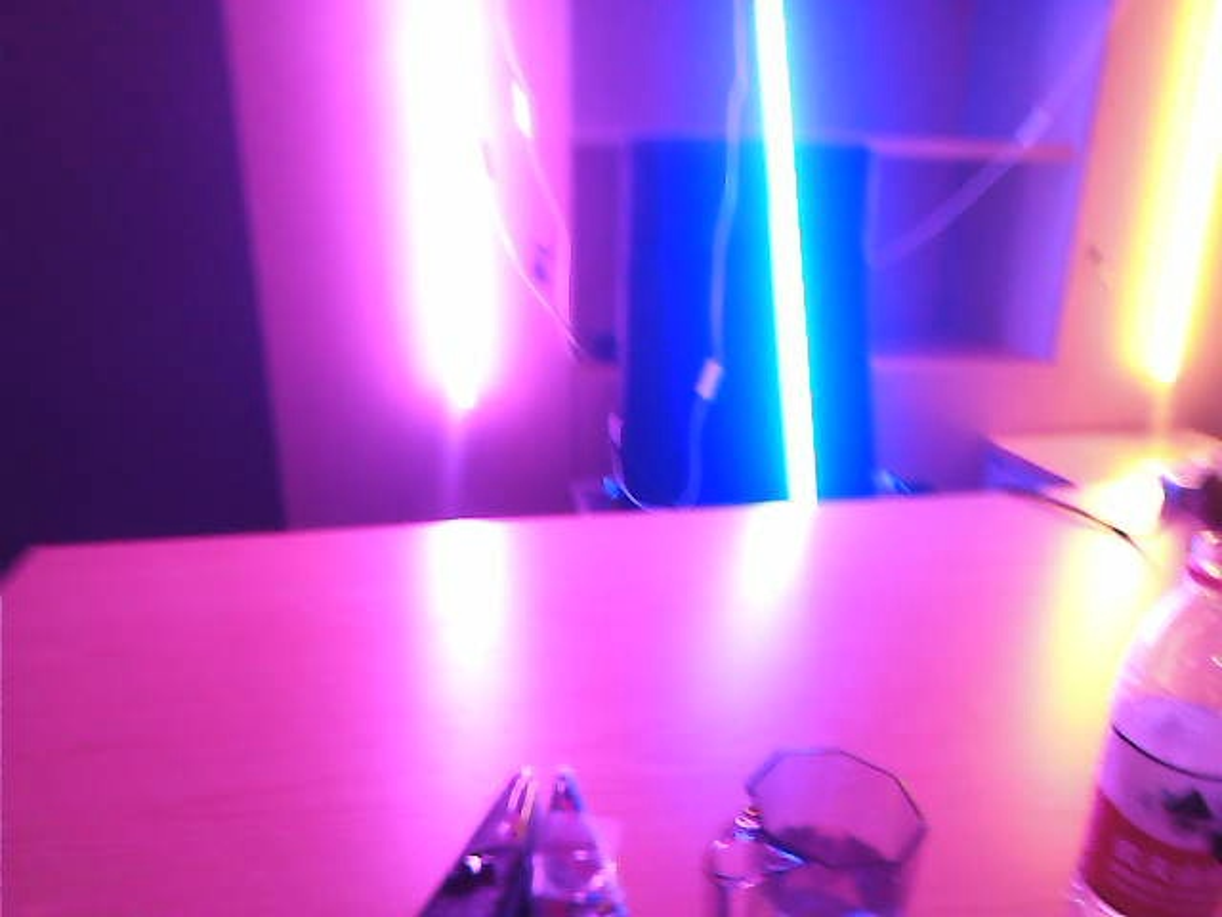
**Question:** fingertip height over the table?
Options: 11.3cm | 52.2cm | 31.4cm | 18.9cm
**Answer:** 31.4cm

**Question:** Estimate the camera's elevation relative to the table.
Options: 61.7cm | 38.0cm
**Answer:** 38.0cm

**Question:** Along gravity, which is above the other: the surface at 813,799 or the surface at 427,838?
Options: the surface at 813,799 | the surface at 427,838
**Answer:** the surface at 813,799

